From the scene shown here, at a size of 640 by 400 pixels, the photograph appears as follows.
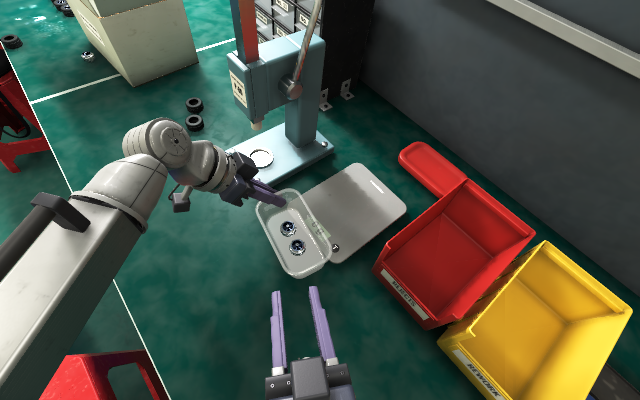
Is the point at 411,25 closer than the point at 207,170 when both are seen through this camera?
No

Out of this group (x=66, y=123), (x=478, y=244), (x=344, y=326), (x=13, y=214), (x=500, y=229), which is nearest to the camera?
(x=344, y=326)

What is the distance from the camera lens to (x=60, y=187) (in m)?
1.468

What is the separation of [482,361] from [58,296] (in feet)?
1.954

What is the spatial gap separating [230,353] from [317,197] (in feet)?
1.096

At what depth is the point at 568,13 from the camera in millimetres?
475

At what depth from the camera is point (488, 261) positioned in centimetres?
61.6

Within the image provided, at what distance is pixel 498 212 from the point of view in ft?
1.809

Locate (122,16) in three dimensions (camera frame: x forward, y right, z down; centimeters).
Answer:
(68.7, -45.6, -42.3)

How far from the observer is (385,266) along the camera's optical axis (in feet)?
1.715

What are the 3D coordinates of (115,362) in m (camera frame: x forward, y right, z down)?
(0.833, -0.572, 0.454)

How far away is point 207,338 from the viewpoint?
497 millimetres

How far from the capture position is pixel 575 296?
521 millimetres

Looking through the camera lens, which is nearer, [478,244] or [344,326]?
[344,326]

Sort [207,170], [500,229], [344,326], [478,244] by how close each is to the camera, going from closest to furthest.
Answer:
[207,170] < [344,326] < [500,229] < [478,244]

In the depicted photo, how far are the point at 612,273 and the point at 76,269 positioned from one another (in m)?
0.901

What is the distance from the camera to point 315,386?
258 millimetres

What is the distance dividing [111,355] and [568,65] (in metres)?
1.254

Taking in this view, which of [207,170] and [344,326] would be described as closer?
[207,170]

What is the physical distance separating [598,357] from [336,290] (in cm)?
39.5

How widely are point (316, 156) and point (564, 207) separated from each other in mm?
544

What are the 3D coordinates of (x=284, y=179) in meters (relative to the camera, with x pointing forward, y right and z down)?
(0.682, -0.081, -0.047)

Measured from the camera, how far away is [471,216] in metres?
0.613
